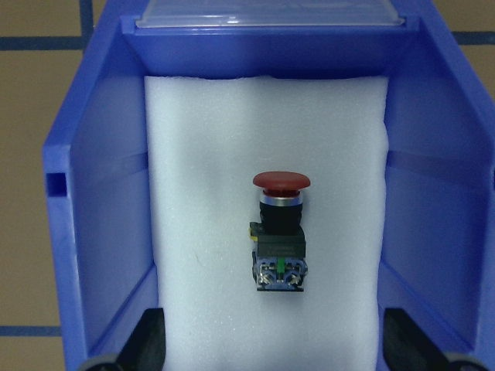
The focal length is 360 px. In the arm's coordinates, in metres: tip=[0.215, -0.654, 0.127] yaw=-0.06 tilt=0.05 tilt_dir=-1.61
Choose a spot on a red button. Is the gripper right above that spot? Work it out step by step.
Red button: pixel (281, 233)
Where the gripper would land: (267, 253)
Offset right in the image ≈ 0.009 m
Offset up in the image ≈ 0.014 m
Image right, in the arm's axes = (cos(yaw), sin(yaw)) = (cos(-0.06), sin(-0.06)) = (0.998, -0.060)
Image up, in the arm's axes = (-sin(yaw), cos(yaw)) = (0.060, 0.998)
Move = offset right × image right + offset up × image up = 0.009 × (0.998, -0.060) + 0.014 × (0.060, 0.998) = (0.010, 0.013) m
New position = tip + move = (0.215, -0.654) + (0.010, 0.013) = (0.225, -0.641) m
Distance to move = √(0.010² + 0.013²) = 0.016 m
Lined up (within 0.02 m)? 0.016 < 0.02, so yes
